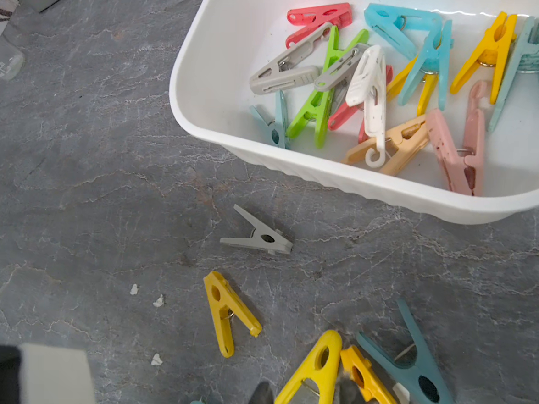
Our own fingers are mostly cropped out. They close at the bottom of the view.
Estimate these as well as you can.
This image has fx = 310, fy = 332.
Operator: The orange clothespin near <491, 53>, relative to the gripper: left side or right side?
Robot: right
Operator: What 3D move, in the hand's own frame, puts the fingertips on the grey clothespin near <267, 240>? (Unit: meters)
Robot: left by 0.025, down by 0.022, forward by 0.135
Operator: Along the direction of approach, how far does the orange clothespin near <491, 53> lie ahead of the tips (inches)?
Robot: 6.3
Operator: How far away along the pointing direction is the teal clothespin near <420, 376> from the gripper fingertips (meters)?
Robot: 0.054
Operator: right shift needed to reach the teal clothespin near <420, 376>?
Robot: yes
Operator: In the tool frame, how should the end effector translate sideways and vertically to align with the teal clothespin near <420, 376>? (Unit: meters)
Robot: right by 0.064, down by 0.054
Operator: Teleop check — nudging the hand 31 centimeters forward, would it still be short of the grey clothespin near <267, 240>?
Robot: no
